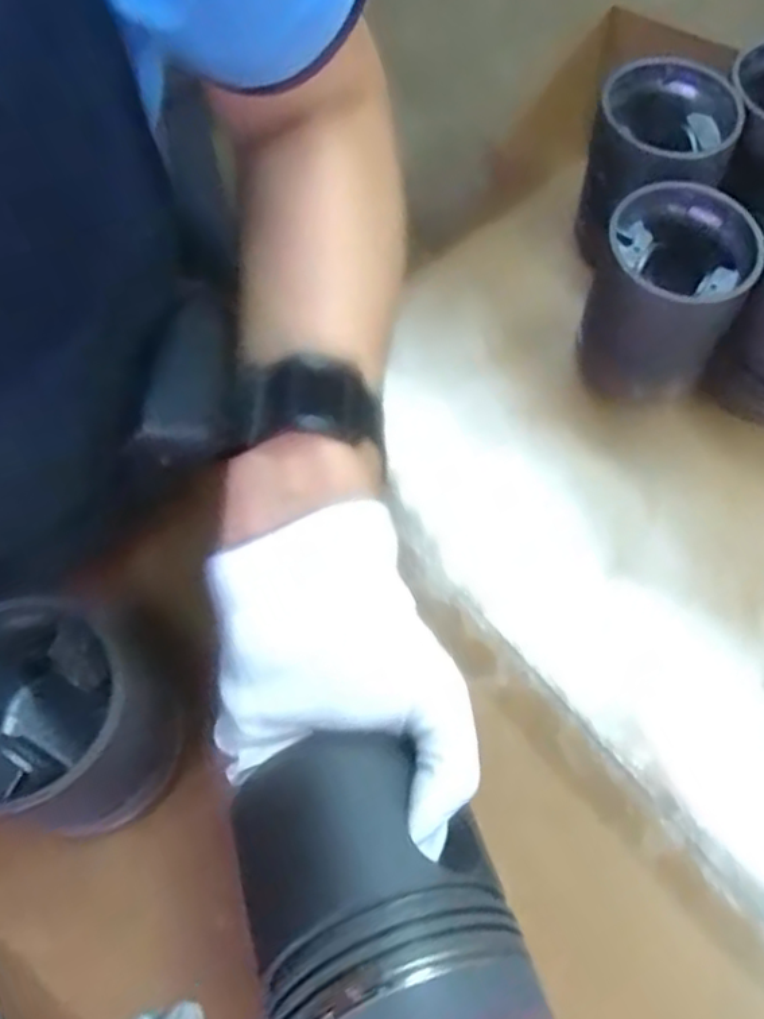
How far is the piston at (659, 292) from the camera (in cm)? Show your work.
Endpoints: (704, 184), (622, 401)
True size ~ 14.9 cm
Size in the image = sqrt((704 - 622)**2 + (401 - 184)**2) = 232 px
Focal length ~ 820 px
Depth = focal length * true size / size in the image = 820 * 14.9 / 232 = 52.7 cm
